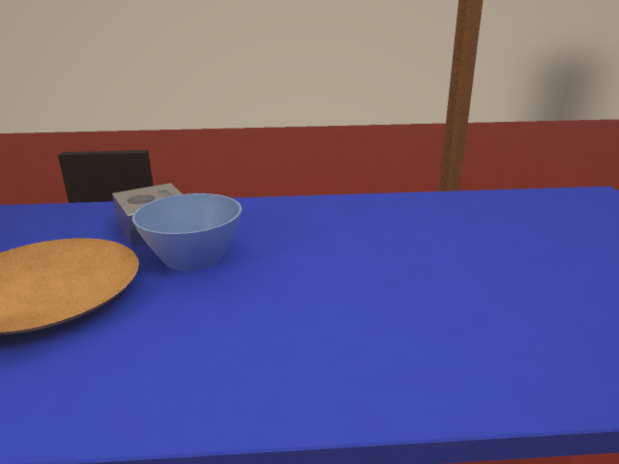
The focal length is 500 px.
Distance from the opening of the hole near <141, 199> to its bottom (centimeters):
0.9 centimetres
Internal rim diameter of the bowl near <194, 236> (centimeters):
14.5 centimetres
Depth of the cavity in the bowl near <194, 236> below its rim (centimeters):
6.8 centimetres
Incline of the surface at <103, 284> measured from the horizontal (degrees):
0°
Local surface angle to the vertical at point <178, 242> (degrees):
20°
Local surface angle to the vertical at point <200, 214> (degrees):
25°
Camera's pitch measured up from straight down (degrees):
66°
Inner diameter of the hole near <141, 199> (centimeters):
4.3 centimetres
